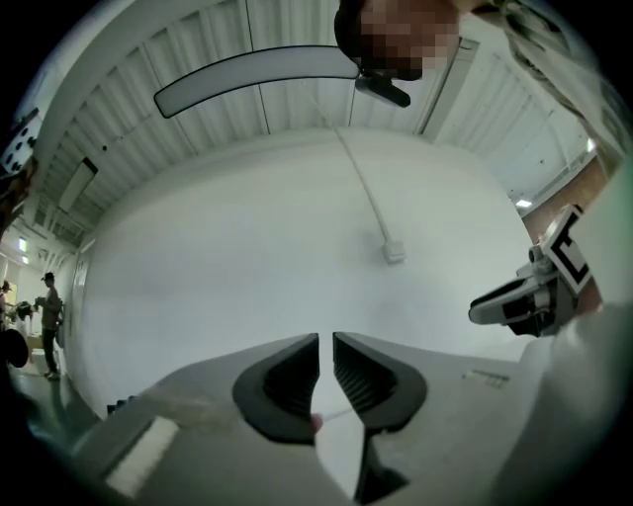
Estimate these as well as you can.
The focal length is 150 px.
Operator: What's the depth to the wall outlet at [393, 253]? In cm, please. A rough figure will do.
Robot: 60 cm
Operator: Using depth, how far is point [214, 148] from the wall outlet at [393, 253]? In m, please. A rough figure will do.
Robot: 1.65 m
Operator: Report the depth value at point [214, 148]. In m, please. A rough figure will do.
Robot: 1.01 m
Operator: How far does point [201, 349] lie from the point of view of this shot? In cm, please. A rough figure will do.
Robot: 48 cm
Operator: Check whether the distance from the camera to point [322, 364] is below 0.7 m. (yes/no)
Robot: yes
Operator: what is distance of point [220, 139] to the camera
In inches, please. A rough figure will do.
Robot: 39 in
